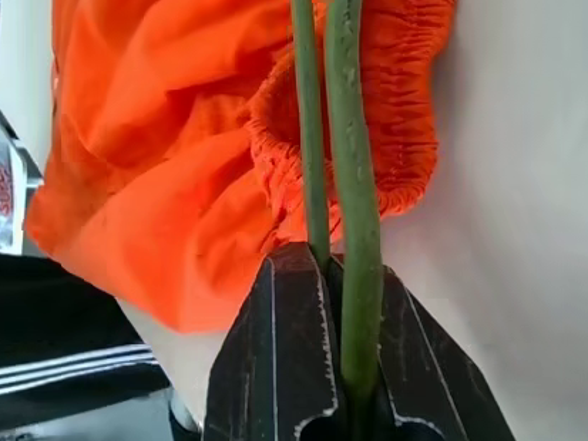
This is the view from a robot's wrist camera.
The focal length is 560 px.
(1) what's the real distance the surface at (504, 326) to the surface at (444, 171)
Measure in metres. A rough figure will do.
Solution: 0.03 metres
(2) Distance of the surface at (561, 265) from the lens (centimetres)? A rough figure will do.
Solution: 10 centimetres
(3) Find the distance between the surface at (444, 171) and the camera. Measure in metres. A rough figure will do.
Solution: 0.12 metres
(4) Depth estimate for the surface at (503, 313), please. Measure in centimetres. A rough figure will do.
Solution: 11 centimetres
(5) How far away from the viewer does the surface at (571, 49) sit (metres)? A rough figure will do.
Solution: 0.10 metres
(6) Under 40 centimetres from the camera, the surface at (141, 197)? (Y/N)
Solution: Y
